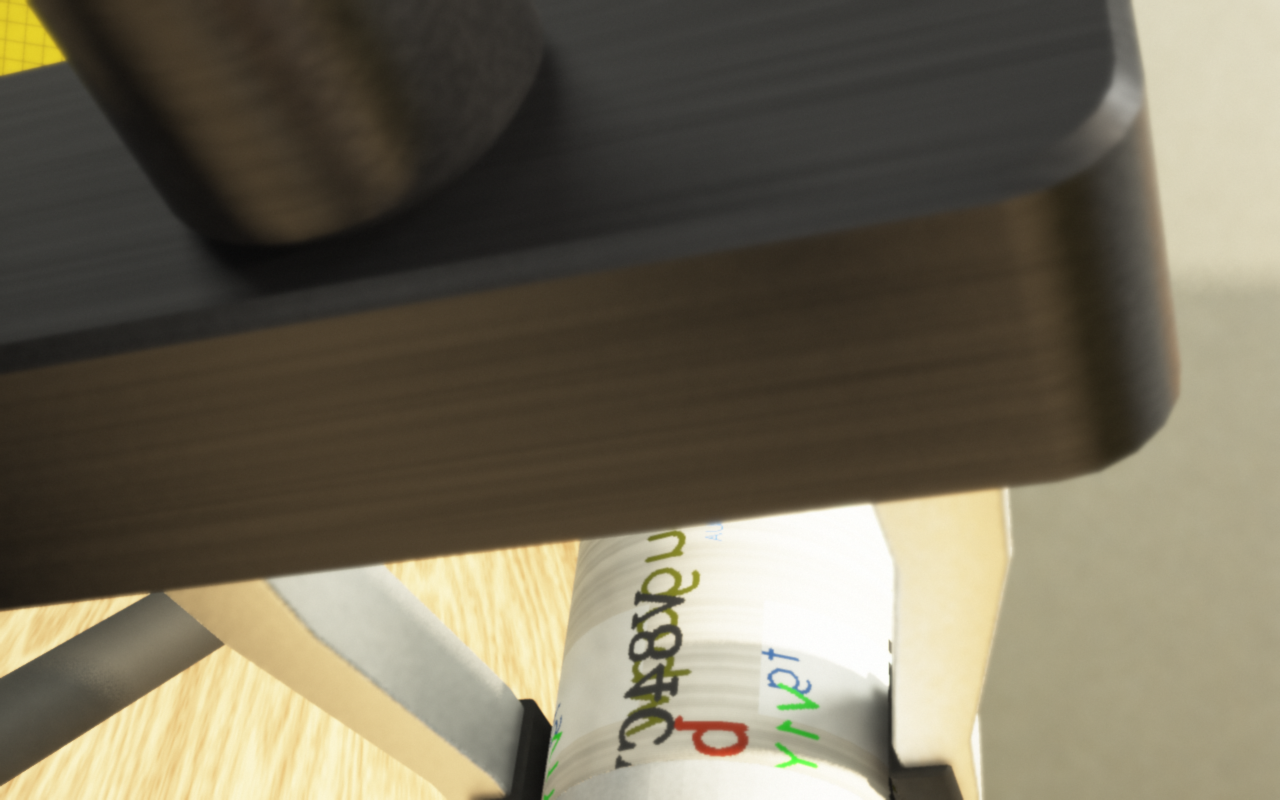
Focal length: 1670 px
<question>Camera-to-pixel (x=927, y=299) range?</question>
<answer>14.9 cm</answer>
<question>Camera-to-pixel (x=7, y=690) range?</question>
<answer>38.8 cm</answer>
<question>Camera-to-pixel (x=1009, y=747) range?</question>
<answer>245.1 cm</answer>
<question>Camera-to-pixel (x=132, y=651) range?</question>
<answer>41.4 cm</answer>
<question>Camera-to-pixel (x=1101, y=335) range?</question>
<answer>15.3 cm</answer>
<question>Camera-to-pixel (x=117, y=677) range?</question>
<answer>40.9 cm</answer>
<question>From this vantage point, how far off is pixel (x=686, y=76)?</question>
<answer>16.2 cm</answer>
